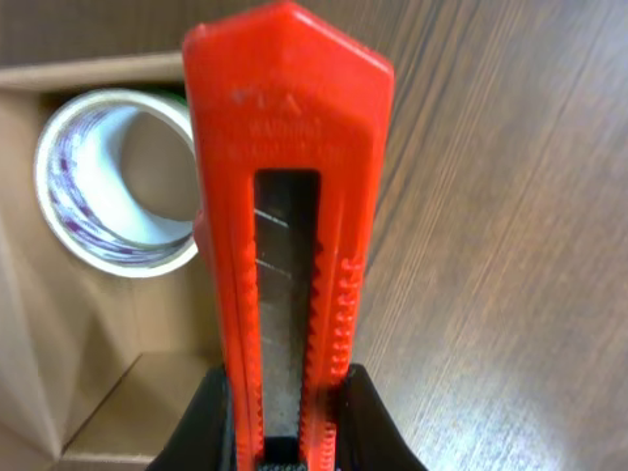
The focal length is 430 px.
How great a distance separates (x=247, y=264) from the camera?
0.214ft

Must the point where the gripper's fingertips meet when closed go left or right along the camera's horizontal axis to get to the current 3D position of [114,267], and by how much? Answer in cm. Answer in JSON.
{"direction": "left", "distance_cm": 9.2}

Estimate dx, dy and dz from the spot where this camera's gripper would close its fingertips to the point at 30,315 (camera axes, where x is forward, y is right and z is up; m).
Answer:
(0.097, -0.128, -0.004)

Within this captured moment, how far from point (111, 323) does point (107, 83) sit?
152 millimetres

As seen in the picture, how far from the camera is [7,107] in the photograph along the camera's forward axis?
0.18 m

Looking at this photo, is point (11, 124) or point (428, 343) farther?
point (428, 343)

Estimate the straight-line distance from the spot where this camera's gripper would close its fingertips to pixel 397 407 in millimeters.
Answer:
245

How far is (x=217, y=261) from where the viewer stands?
0.07m

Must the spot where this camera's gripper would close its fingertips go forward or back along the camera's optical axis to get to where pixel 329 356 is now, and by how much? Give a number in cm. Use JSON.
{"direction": "back", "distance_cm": 1.8}

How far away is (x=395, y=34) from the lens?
0.24 meters

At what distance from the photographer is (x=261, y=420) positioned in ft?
0.28

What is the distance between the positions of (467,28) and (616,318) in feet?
0.68

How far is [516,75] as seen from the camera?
0.807 feet

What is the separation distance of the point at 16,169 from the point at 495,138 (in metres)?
0.25

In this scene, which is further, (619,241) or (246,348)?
(619,241)

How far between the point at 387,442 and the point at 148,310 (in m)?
0.27

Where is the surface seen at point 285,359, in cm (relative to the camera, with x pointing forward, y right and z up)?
(7.9, -0.5, -2.3)

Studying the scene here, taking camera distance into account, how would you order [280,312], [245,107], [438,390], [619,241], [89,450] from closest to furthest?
[245,107]
[280,312]
[89,450]
[619,241]
[438,390]

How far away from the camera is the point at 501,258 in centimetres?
27.7

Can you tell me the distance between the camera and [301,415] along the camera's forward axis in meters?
0.09

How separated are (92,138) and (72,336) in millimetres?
108

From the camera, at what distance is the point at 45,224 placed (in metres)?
0.20

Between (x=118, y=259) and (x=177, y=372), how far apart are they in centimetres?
10.9

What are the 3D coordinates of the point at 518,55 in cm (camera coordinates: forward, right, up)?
(24.3, 11.4, 10.1)

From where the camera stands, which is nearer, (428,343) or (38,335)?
(38,335)

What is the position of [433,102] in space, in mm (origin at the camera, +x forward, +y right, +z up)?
(252, 69, 78)

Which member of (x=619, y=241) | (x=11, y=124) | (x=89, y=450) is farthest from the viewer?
(x=619, y=241)
